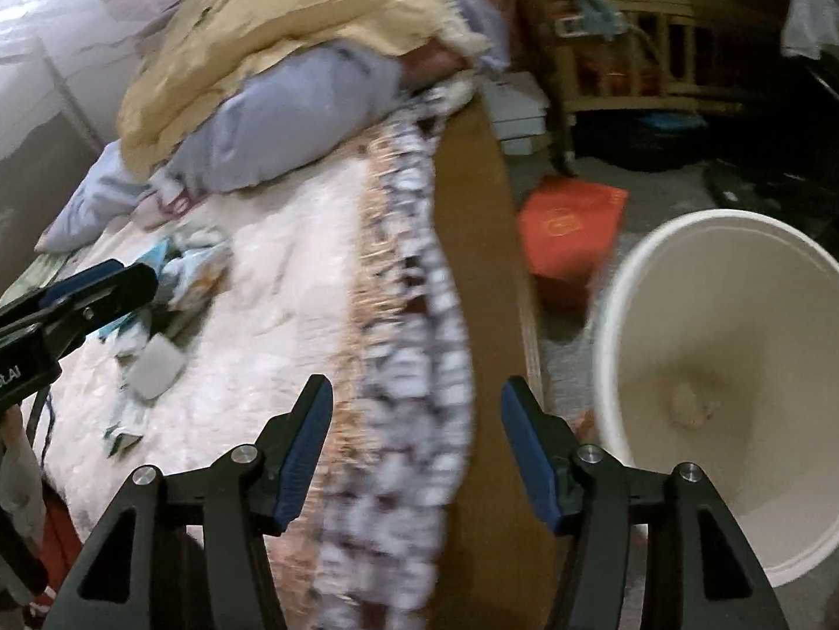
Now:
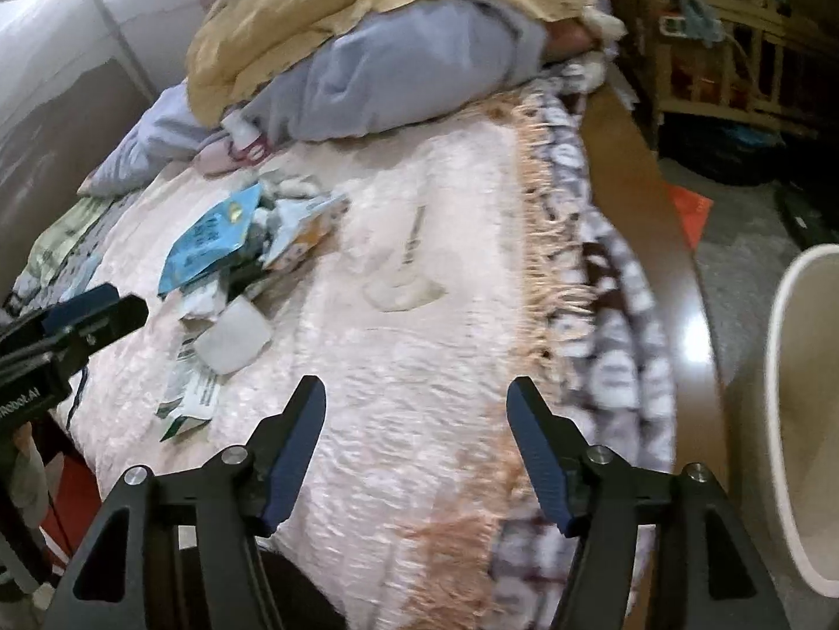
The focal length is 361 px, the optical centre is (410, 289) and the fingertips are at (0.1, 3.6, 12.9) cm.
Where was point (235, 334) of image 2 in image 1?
[155, 365]
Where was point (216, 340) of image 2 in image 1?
[141, 370]
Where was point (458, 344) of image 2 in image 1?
[299, 355]
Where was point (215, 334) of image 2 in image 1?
[140, 366]
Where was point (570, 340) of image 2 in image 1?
[376, 343]
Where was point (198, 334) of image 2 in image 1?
[128, 367]
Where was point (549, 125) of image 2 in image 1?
[398, 153]
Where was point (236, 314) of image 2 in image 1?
[155, 348]
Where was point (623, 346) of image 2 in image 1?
[417, 344]
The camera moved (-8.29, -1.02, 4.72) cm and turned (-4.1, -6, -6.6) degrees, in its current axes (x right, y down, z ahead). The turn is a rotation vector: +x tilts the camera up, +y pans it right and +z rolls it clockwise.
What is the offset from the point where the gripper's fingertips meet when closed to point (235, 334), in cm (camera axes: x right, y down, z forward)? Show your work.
Same point in image 1: (155, 365)
Lens distortion: too large to triangulate
Depth by eye ~ 25.4 cm
Right of the camera ~ -13.5 cm
Down from the camera ~ 3.5 cm
From the fingertips = (right, down, depth) - fingertips = (-13.5, 3.5, 25.4) - (0.1, 3.6, 12.9) = (-13.6, -0.1, 12.5) cm
Between the fingers? no
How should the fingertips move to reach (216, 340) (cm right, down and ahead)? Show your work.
Same point in image 1: (141, 370)
Lens distortion: too large to triangulate
Depth by eye ~ 25.0 cm
Right of the camera ~ -15.1 cm
Down from the camera ~ 3.9 cm
From the fingertips = (right, down, depth) - fingertips = (-15.1, 3.9, 25.0) - (0.1, 3.6, 12.9) = (-15.2, 0.3, 12.1) cm
Between the fingers? no
